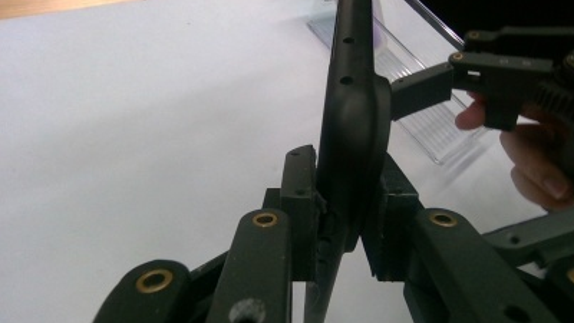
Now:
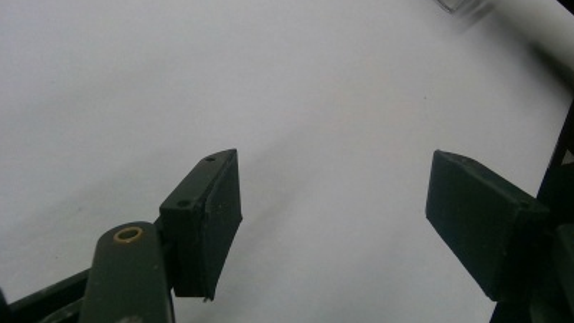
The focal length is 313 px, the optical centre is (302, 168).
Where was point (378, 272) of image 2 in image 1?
out of view
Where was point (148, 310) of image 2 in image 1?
on the gripper
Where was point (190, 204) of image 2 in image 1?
on the gripper
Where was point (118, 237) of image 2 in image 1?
on the gripper
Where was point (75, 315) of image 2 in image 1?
on the gripper
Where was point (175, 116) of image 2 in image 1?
hidden
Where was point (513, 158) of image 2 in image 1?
hidden
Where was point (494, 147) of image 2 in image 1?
hidden
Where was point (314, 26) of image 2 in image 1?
hidden
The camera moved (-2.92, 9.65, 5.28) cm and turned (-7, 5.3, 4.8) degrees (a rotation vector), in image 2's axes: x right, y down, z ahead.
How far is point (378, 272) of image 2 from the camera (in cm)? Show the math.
Same point in image 1: out of view, so can't triangulate
Depth by eye ≈ 16.7 cm
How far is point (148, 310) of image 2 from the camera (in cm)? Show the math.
Same point in image 1: it moves with the camera, so can't triangulate
Depth by eye ≈ 4.9 cm
